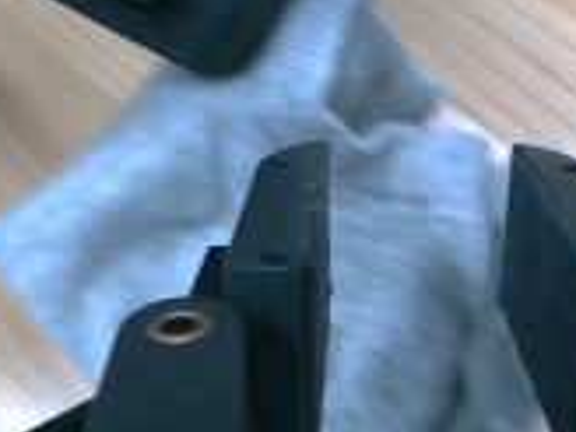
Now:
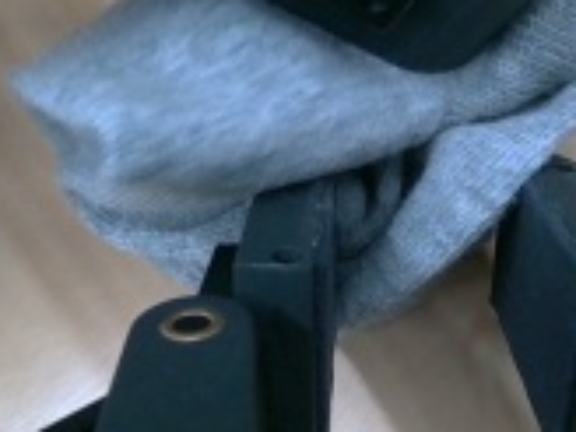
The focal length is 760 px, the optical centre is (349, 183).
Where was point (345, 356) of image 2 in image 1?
hidden
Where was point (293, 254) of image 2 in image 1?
on the gripper
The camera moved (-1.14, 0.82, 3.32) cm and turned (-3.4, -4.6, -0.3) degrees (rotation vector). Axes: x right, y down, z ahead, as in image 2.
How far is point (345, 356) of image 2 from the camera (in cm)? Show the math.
Same point in image 1: hidden, so can't triangulate
Estimated depth ~ 11.2 cm
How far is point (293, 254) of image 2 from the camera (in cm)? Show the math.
Same point in image 1: it moves with the camera, so can't triangulate
Estimated depth ~ 7.4 cm
